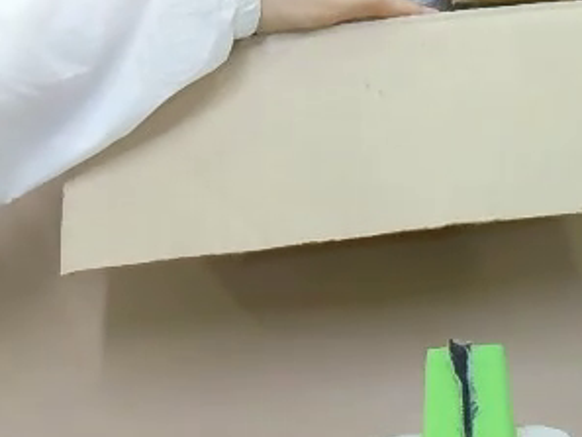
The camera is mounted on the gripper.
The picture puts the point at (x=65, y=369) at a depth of 41.6cm.
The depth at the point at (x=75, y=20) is 33.1cm.
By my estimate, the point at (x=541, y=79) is 33.7cm from the camera.
